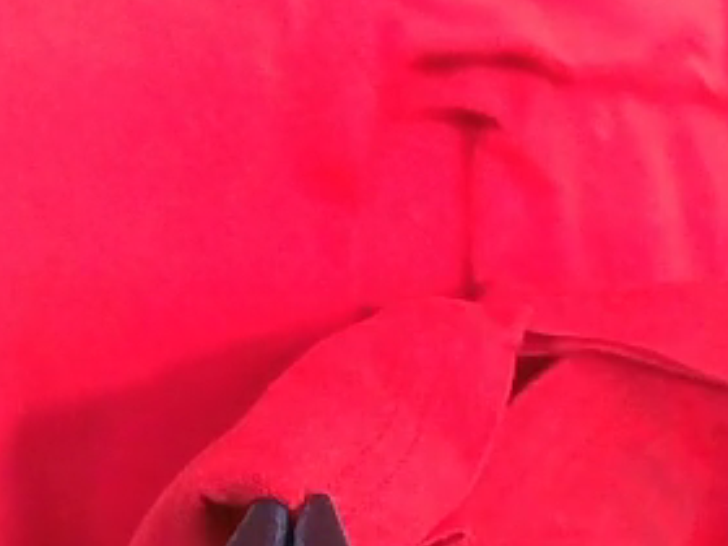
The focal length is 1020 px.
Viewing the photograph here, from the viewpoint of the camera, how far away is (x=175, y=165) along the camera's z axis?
0.227 meters

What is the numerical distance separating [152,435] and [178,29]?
8.9cm

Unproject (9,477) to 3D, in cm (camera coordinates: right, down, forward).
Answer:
(-7.4, 4.2, 20.7)

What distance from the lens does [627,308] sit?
9.31 inches

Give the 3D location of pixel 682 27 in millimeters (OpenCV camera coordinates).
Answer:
(86, -66, 287)

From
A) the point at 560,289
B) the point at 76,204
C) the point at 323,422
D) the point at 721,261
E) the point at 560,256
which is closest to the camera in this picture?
the point at 323,422

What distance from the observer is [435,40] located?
0.252 m

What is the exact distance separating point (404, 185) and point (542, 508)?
0.276 feet

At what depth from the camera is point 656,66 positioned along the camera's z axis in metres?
0.282

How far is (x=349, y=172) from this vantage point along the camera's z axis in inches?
9.62

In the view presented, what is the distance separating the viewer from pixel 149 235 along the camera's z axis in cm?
22.4

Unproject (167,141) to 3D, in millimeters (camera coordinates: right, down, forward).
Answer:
(-43, -28, 227)

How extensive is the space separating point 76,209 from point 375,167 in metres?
0.072

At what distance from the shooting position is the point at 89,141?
0.221 meters

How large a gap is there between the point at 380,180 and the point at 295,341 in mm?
46

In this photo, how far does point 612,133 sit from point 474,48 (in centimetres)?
4.8

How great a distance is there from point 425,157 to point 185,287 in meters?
0.069

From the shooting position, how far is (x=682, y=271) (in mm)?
285

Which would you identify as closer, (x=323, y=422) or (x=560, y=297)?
(x=323, y=422)

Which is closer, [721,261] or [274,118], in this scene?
[274,118]

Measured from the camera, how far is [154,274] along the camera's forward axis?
0.731 feet

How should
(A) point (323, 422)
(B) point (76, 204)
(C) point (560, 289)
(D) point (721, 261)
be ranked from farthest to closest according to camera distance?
1. (D) point (721, 261)
2. (C) point (560, 289)
3. (B) point (76, 204)
4. (A) point (323, 422)

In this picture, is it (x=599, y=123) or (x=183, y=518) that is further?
(x=599, y=123)
